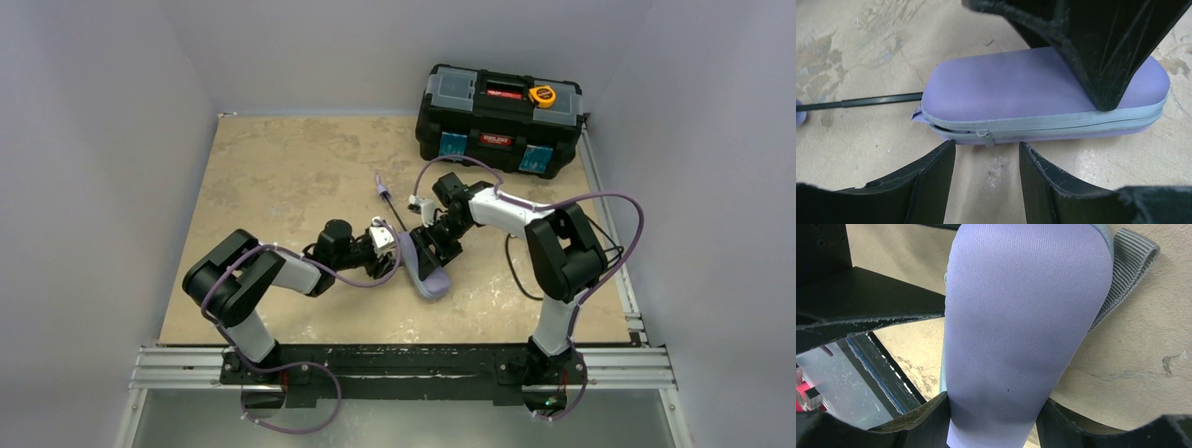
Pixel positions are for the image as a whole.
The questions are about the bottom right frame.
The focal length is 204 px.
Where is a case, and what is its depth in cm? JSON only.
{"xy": [1020, 317], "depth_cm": 7.9}
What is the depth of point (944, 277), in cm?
16.9
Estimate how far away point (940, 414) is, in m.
0.110
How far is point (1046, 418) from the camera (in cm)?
10.7
